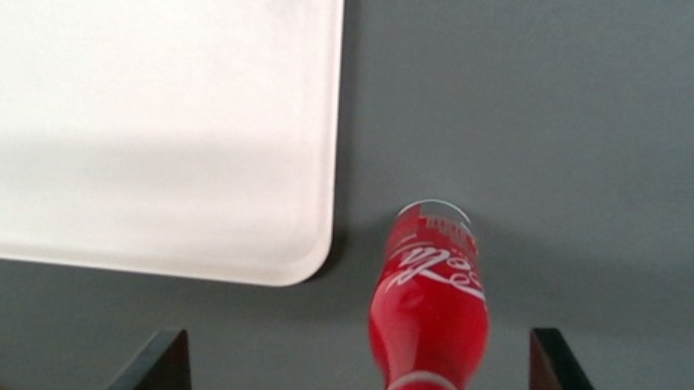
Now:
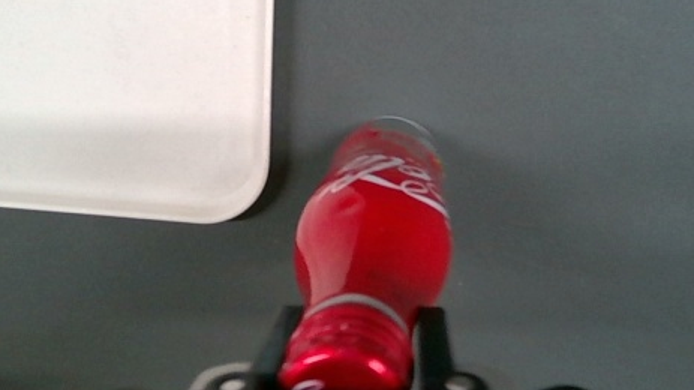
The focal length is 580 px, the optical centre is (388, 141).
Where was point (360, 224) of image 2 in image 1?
[422, 313]
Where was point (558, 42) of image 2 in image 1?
[572, 140]
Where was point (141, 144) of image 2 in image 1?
[226, 220]
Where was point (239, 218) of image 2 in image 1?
[304, 281]
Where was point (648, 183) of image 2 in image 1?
[651, 258]
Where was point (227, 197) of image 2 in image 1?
[295, 263]
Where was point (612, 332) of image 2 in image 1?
[622, 384]
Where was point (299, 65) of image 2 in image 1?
[356, 157]
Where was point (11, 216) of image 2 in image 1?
[117, 277]
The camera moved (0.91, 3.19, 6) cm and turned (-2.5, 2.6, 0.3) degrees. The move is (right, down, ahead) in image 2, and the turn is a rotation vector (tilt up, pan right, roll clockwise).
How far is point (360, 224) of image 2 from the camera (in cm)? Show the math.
Same point in image 1: (422, 313)
Lens distortion: small
With the camera's turn undone = (422, 313) rotated by (2.5, -2.6, -0.3) degrees = (396, 285)
Shift in y = 285 - 224 = 61 px
Pixels from centre = 285 - 141 = 144 px
Depth = (focal length · move down - pixels from centre · move ahead) / shift = (580 · 3.19 - 144 · 6) / 61 = (1850.2 - 864) / 61 = 986.2 / 61 = 16.2 cm
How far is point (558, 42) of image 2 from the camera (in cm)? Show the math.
Same point in image 1: (572, 140)
Lens distortion: small
With the camera's turn undone = (572, 140) rotated by (2.5, -2.6, -0.3) degrees = (544, 114)
Shift in y = 114 - 42 = 72 px
Pixels from centre = 114 - 141 = -27 px
Depth = (focal length · move down - pixels from centre · move ahead) / shift = (580 · 3.19 - (-27) · 6) / 72 = (1850.2 - (-162)) / 72 = 2012.2 / 72 = 27.9 cm
